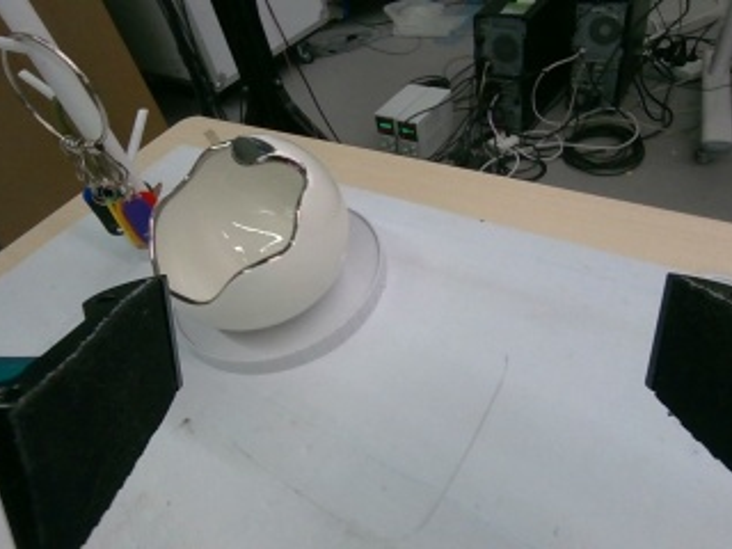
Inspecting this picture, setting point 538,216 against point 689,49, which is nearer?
point 538,216

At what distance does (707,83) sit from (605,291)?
1.531 meters

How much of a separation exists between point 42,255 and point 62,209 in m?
0.114

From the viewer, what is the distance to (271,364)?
33.0 cm

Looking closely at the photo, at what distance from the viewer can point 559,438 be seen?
0.267m

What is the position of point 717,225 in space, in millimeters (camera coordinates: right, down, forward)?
(254, -36, 360)

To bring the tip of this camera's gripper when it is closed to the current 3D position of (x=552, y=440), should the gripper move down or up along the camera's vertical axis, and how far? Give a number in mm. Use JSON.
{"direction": "down", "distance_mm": 83}

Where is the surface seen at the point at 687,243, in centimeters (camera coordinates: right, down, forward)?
(22.5, -2.2, 34.9)

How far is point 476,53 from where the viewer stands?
1485 mm

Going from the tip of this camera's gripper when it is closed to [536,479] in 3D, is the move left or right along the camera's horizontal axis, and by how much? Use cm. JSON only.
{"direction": "right", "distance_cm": 8.0}

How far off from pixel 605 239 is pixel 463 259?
0.344ft

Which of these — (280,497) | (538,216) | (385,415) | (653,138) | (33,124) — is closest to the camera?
(280,497)

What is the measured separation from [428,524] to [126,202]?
33.5 cm

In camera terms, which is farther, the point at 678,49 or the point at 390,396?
the point at 678,49

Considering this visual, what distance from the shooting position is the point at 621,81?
1.494m

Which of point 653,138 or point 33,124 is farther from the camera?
point 33,124

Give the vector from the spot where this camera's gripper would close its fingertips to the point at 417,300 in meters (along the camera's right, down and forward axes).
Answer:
(0.029, 0.012, 0.240)

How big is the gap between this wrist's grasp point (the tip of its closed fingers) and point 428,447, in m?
0.191

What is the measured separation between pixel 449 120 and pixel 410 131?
0.170m

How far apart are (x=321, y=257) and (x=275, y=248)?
0.286 feet

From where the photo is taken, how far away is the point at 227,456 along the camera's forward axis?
0.299 metres

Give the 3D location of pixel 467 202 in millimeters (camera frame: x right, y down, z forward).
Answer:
(88, -63, 434)

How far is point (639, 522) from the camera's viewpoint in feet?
0.765

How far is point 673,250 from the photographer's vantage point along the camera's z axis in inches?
13.59

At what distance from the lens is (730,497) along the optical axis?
0.232 m

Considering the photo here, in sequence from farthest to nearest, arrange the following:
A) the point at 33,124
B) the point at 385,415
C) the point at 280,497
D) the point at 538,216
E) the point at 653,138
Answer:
the point at 33,124
the point at 653,138
the point at 538,216
the point at 385,415
the point at 280,497

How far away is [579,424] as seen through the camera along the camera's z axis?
10.62 inches
